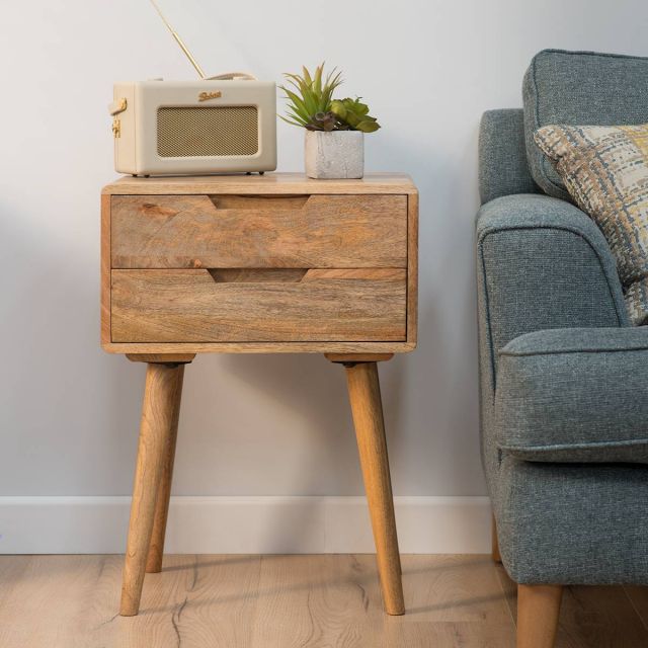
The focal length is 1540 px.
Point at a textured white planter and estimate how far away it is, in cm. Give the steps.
Location: (334, 154)
Opposite edges: (305, 153), (363, 154)
Size in pixels = sqrt((363 - 305)**2 + (154 - 153)**2) = 58 px
Actual size ~ 9.2 cm
Depth = focal length * actual size / size in pixels = 1540 * 9.2 / 58 = 244.3 cm
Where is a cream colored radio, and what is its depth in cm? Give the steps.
Location: (194, 126)
Opposite edges: (113, 128), (275, 126)
Size in pixels = sqrt((275 - 113)**2 + (128 - 126)**2) = 162 px
Actual size ~ 25.2 cm
Depth = focal length * actual size / size in pixels = 1540 * 25.2 / 162 = 239.6 cm
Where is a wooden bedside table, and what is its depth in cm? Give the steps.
Location: (256, 307)
Opposite edges: (135, 614), (296, 176)
Size in pixels = sqrt((296 - 135)**2 + (614 - 176)**2) = 467 px
Actual size ~ 69.4 cm
Depth = focal length * actual size / size in pixels = 1540 * 69.4 / 467 = 228.9 cm
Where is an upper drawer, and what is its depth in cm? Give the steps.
Location: (258, 231)
Opposite edges: (112, 233), (406, 231)
Size in pixels = sqrt((406 - 112)**2 + (233 - 231)**2) = 294 px
Actual size ~ 43.6 cm
Depth = focal length * actual size / size in pixels = 1540 * 43.6 / 294 = 228.4 cm
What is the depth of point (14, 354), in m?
2.74
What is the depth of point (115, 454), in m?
2.77
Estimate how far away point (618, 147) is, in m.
2.32
